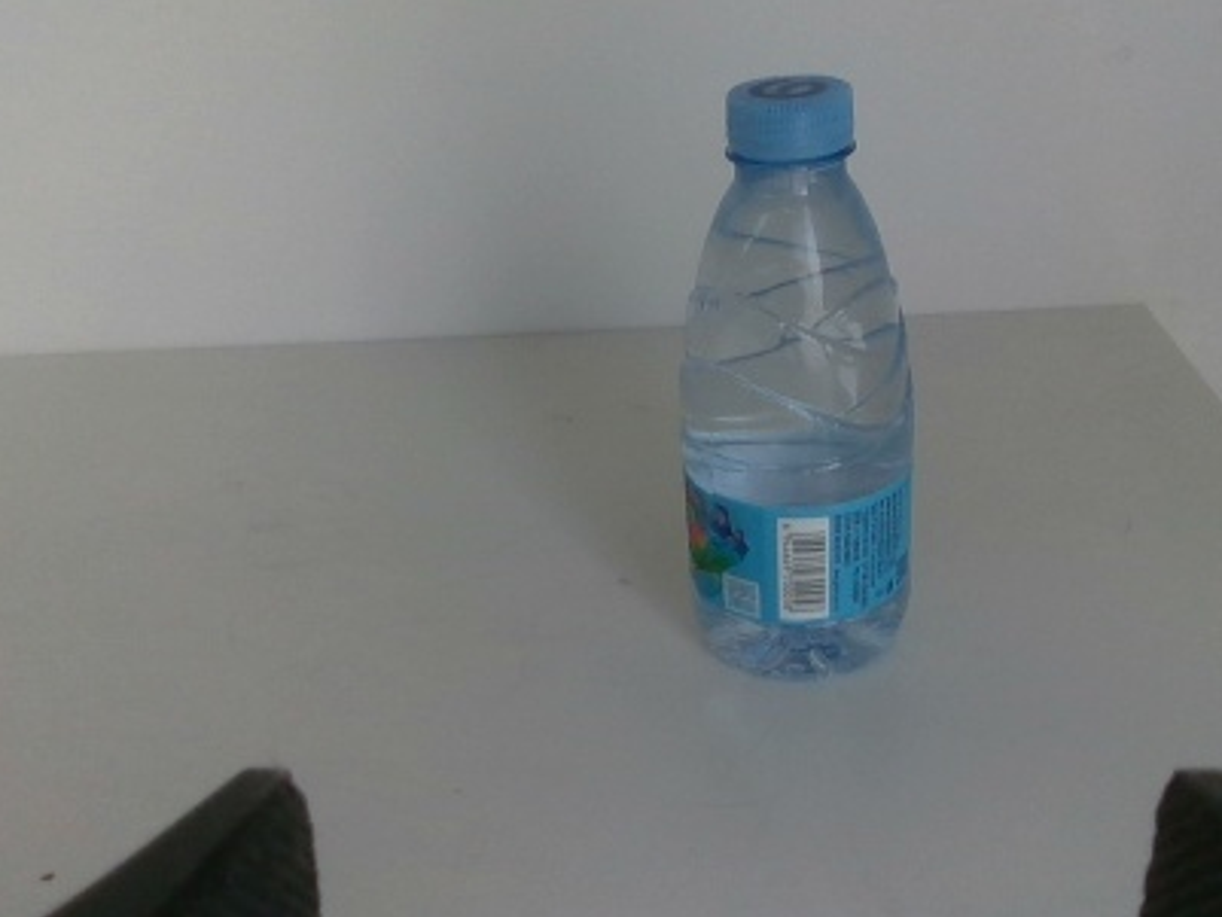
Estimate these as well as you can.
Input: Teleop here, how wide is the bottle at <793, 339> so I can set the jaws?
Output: 6.2 cm, roughly.
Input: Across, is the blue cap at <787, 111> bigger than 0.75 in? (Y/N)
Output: Y
